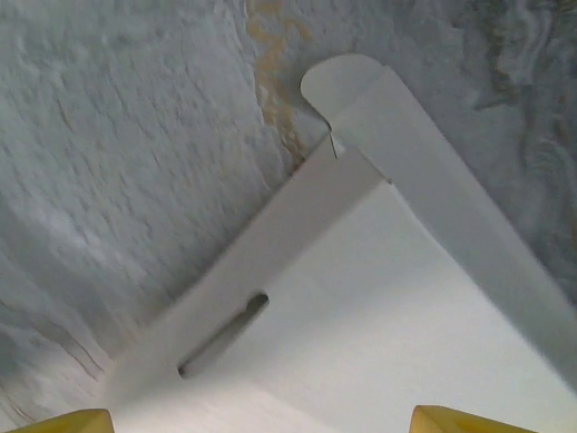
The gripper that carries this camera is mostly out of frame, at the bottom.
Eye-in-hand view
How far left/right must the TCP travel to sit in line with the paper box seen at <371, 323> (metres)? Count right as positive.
0.035
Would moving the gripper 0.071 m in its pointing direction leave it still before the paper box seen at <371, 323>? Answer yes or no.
no
